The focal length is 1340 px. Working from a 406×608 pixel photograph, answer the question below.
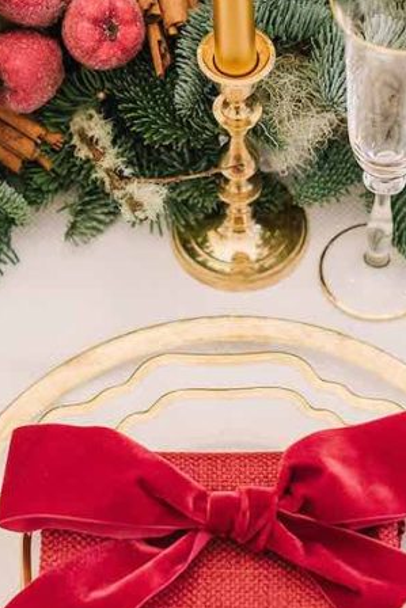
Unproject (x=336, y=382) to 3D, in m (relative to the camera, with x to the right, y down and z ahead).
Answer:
(0.09, 0.05, 0.88)

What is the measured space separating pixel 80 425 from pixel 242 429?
0.10 metres

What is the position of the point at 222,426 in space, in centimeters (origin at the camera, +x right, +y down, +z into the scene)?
(1, 8, 87)

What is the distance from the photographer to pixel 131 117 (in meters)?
0.96

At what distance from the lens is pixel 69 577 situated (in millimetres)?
784

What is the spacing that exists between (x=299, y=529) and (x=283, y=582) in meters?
0.03

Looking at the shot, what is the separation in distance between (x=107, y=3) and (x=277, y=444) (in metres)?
0.32

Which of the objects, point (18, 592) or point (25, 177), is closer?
point (18, 592)

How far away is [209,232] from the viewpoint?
0.98m

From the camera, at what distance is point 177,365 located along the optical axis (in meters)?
0.89

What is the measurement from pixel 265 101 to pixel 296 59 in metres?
0.04

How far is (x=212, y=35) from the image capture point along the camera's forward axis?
78 centimetres

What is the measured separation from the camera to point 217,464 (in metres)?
0.83

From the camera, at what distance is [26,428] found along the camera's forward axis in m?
0.82

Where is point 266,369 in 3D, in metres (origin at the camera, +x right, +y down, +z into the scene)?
(0.04, 0.04, 0.89)

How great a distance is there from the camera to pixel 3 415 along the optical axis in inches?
34.9

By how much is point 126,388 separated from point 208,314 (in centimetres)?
11

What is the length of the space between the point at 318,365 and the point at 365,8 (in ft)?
0.78

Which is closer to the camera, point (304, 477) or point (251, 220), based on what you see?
point (304, 477)

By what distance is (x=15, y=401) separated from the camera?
89cm
